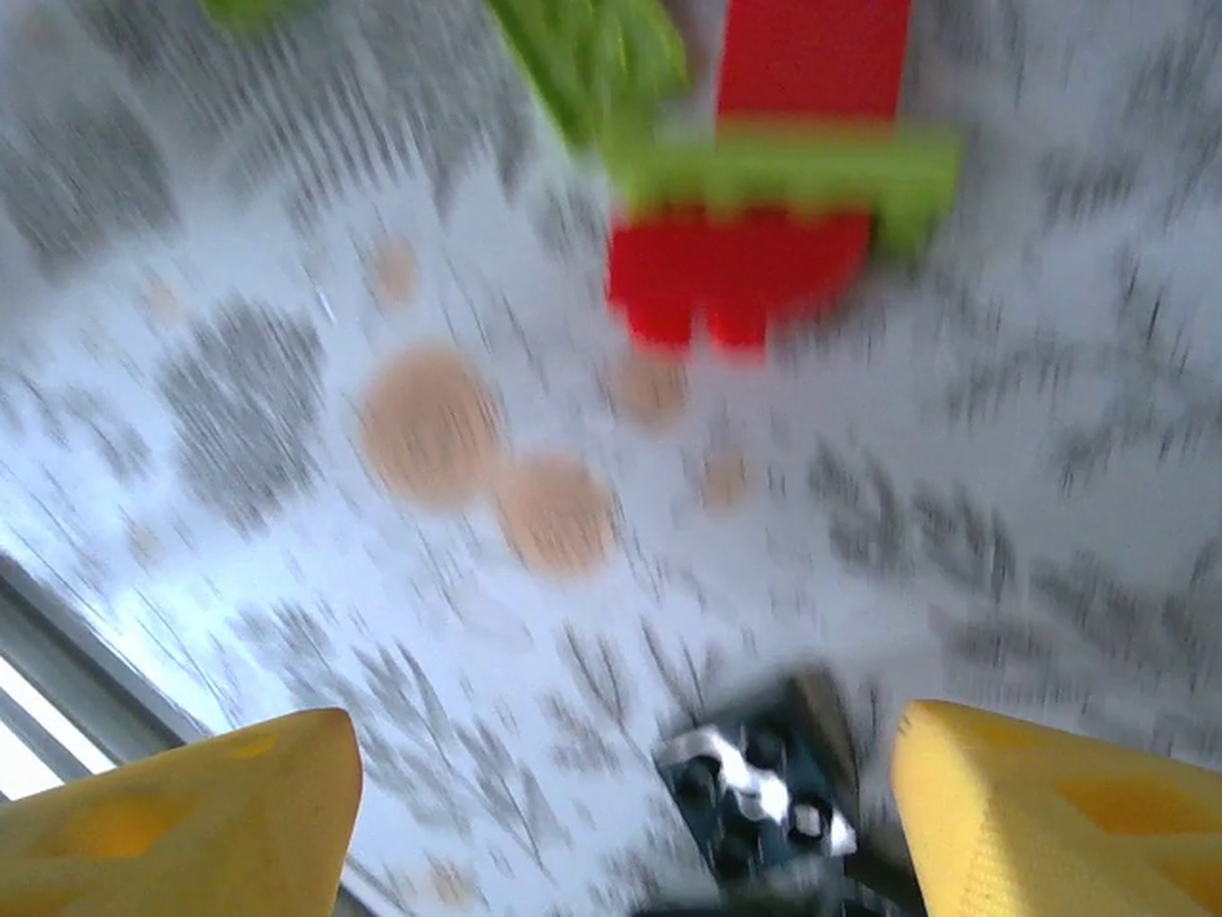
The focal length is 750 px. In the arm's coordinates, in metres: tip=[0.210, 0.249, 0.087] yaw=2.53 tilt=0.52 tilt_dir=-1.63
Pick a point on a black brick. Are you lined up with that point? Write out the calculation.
Black brick: pixel (760, 793)
Where the gripper would land: (723, 614)
Error right in the image ≈ 0.010 m
Error up in the image ≈ -0.032 m
Image right, in the arm's axes = (cos(yaw), sin(yaw)) = (cos(2.53), sin(2.53)) = (-0.819, 0.574)
Image up, in the arm's axes = (-sin(yaw), cos(yaw)) = (-0.574, -0.819)
Move = error right × image right + error up × image up = 0.010 × (-0.819, 0.574) + (-0.032) × (-0.574, -0.819) = (0.010, 0.032) m
New position = tip + move = (0.210, 0.249) + (0.010, 0.032) = (0.220, 0.281) m
Distance to move = √(0.010² + 0.032²) = 0.034 m
Lined up (within 0.02 m)? 0.034 ≥ 0.02, so no
